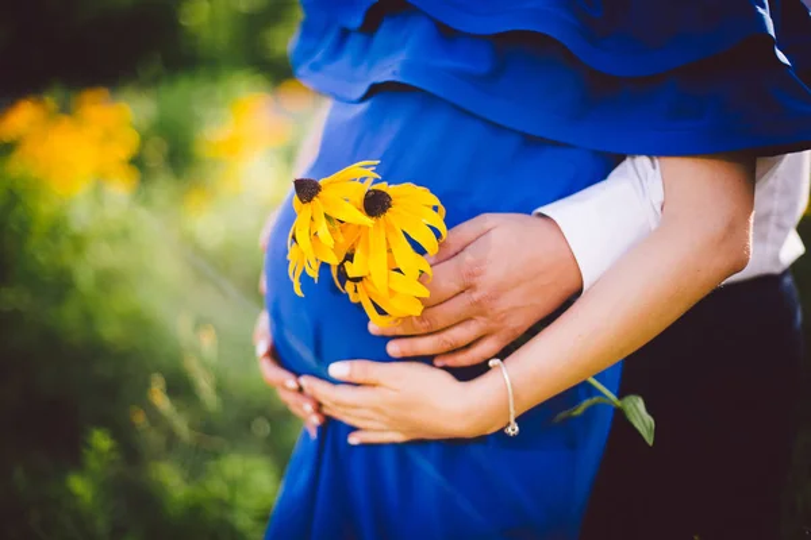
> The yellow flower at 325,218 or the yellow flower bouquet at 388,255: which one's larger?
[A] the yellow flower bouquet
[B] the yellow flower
[A]
